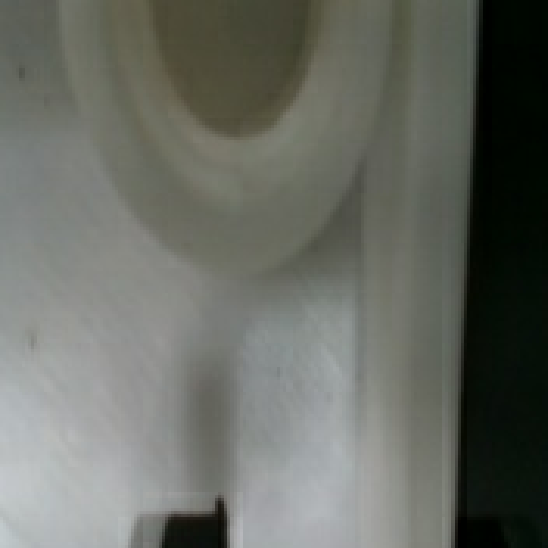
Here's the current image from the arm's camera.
Is pixel <291, 524> at a shallower depth than the round corner socket near <241, 70>? Write 1 for yes and 0 for no.
Answer:
0
How far do you reckon pixel <281, 474> is from the round corner socket near <241, 70> (m)?
Answer:
0.047
Distance between pixel <1, 225> and pixel <250, 505> please
(in m)
Answer:
0.053
Judge whether pixel <1, 225> lies more than 0.04 m away from the camera. Write 1 for yes and 0 for no.
Answer:
1
How far does pixel <281, 474> lie from the point of view of this shot (m)?
Answer:
0.097
